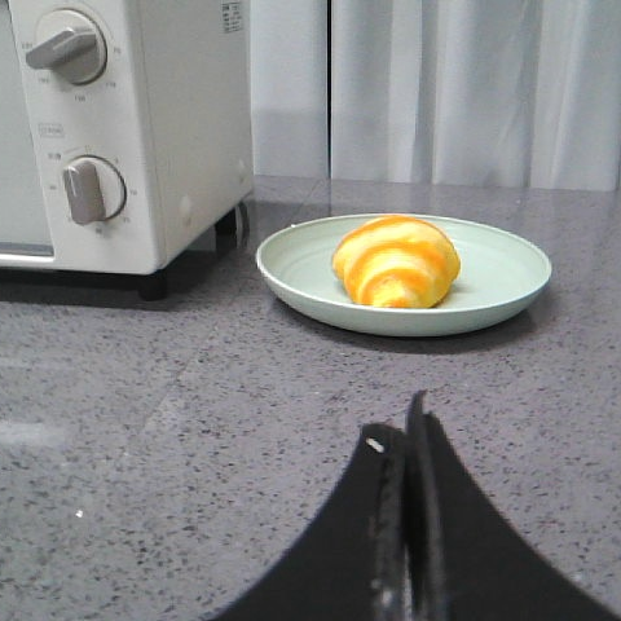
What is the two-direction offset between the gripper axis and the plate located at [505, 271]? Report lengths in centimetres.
Move the gripper 7.8 cm right and 7.5 cm down.
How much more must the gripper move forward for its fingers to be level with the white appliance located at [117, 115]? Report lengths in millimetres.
About 259 mm.
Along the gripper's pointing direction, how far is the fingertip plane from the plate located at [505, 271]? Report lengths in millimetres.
I'd say 343 mm.
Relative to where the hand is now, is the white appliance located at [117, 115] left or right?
Hmm, left.
